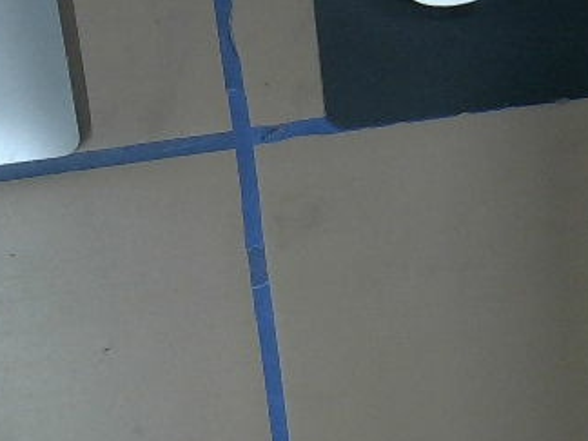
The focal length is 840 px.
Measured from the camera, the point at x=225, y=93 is 45.4 cm away.
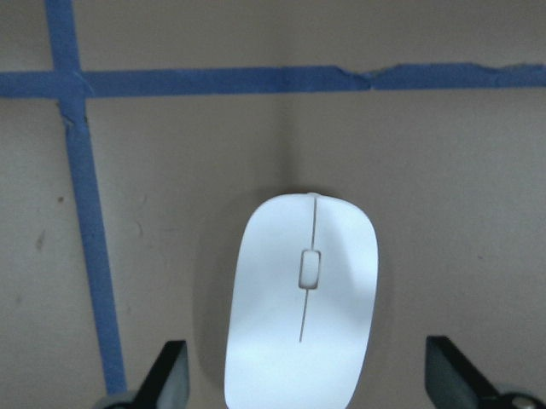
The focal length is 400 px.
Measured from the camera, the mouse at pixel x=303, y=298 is 16.1 cm away.
